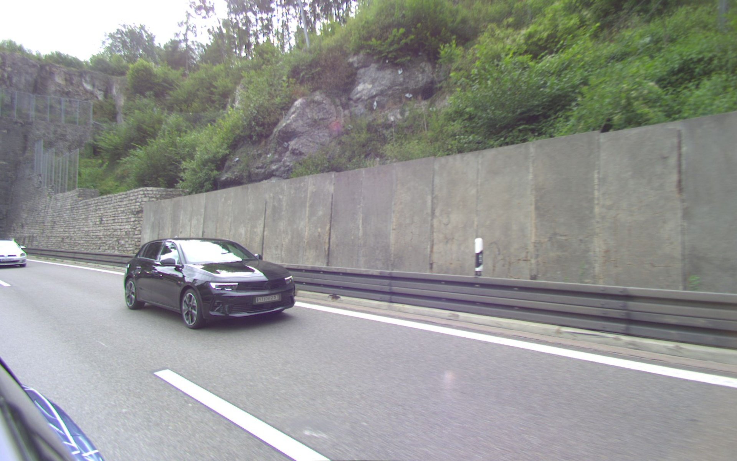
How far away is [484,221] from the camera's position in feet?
23.3

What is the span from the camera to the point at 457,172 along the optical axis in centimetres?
765

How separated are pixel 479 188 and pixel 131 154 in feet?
142

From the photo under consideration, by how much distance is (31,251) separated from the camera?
30.1m

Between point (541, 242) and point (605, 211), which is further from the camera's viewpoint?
point (541, 242)

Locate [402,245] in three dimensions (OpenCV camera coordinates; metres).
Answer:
(0.86, 0.35, 8.30)

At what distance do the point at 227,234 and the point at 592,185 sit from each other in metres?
11.0

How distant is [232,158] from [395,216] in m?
11.6

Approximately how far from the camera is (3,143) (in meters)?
40.4

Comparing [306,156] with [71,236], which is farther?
[71,236]

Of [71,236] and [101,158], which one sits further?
[101,158]

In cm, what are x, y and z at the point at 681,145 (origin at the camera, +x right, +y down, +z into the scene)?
(444, -113, 534)

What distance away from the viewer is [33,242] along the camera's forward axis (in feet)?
104

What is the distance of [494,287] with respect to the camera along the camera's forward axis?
20.9 ft

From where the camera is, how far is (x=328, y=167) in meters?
13.2

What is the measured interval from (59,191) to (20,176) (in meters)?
13.1

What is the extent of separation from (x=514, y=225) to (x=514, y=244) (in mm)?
322

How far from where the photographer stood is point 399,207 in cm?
849

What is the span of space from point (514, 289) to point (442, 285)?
4.27ft

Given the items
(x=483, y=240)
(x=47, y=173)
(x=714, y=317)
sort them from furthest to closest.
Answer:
(x=47, y=173) > (x=483, y=240) > (x=714, y=317)

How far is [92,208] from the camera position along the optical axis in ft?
80.0

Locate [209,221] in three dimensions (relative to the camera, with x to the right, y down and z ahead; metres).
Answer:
(-5.71, -0.29, 14.24)

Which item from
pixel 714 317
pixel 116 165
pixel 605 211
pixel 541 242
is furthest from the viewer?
pixel 116 165
